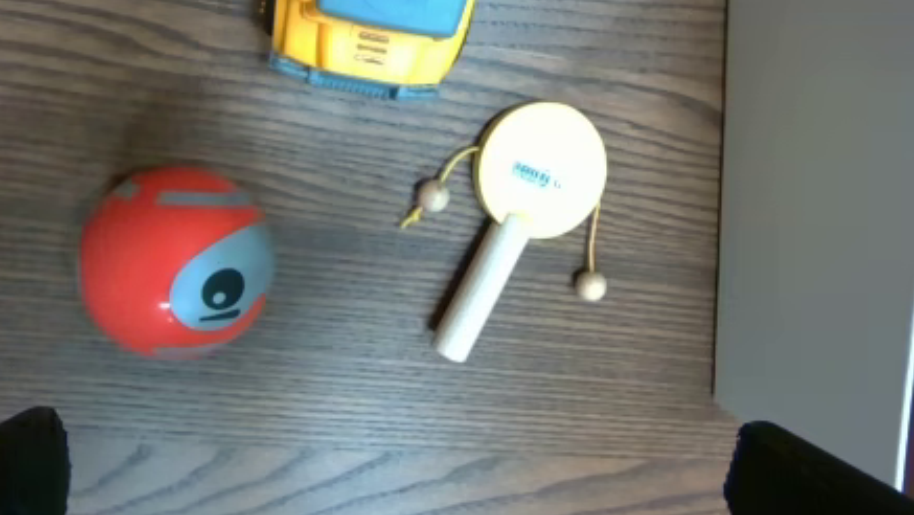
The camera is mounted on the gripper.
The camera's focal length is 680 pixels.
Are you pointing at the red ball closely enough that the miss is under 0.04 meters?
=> no
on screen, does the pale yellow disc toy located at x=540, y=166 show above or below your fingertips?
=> above
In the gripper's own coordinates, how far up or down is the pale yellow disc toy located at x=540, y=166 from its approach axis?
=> down 0.025 meters
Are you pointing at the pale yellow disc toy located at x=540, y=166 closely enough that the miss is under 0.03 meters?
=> no
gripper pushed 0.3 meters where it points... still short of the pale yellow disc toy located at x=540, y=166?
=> no
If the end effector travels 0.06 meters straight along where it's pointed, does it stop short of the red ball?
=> yes
